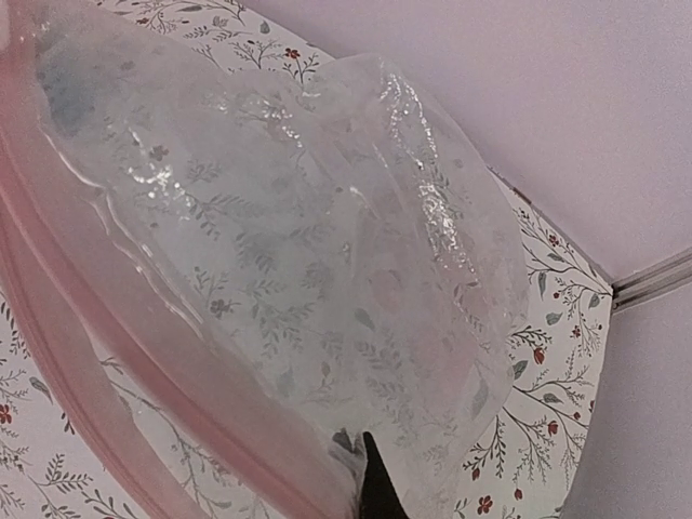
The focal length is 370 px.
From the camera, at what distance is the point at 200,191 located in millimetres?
290

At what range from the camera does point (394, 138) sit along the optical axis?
36.0 cm

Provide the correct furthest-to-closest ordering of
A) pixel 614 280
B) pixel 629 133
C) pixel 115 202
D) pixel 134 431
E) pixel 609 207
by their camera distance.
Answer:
pixel 614 280
pixel 609 207
pixel 629 133
pixel 115 202
pixel 134 431

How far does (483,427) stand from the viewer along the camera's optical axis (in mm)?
270

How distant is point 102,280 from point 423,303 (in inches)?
10.12

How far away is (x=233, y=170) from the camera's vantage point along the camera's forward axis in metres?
0.303

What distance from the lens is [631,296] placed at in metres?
0.406

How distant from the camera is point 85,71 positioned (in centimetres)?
29.2

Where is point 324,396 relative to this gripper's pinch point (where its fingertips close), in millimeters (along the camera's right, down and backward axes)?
(-18, 51, -167)

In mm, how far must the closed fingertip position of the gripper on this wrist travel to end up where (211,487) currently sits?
164

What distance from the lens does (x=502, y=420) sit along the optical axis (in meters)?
0.278

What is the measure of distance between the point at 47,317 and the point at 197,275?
0.126m

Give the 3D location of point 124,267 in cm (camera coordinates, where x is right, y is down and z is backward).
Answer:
(-17.1, 0.8, -24.7)

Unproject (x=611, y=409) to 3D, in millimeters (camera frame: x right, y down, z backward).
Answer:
(318, 183, -339)

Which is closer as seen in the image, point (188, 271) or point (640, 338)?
point (188, 271)

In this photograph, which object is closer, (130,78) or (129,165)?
(129,165)

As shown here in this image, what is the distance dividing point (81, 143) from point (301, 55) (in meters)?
0.250

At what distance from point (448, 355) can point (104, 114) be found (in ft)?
1.277

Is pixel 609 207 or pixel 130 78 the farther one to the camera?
pixel 609 207

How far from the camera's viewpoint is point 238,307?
26.5 cm

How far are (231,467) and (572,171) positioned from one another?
0.436 m

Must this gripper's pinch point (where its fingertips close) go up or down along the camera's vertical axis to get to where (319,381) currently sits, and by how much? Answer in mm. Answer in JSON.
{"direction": "down", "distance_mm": 40}

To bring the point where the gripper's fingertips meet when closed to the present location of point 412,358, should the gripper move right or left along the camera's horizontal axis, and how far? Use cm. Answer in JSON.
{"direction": "right", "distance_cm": 5.0}

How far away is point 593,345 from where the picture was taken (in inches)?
13.75

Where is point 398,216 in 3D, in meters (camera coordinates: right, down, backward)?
(0.045, -0.036, -0.324)

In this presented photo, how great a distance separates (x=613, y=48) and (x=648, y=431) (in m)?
0.393

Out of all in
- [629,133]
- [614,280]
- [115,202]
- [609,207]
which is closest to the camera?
[115,202]
